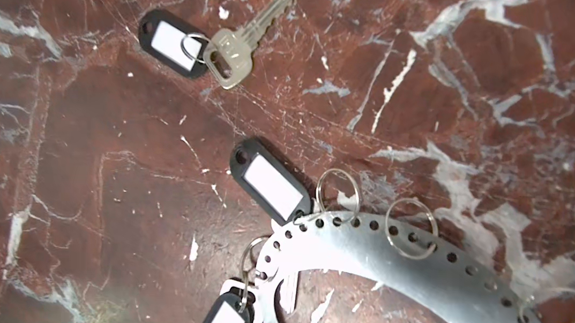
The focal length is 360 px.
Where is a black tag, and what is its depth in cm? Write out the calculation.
Location: (260, 174)
Edges: (235, 148), (301, 215)
Size in the image = sqrt((301 - 235)^2 + (215 - 148)^2) = 94 px
Physical size: about 4.5 cm
Depth = focal length * physical size / size in the image = 360 * 4.5 / 94 = 17.2 cm
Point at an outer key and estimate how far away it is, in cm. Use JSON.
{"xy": [228, 49], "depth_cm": 17.5}
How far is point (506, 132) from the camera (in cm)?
13.9
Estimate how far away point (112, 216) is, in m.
0.209
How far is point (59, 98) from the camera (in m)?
0.220
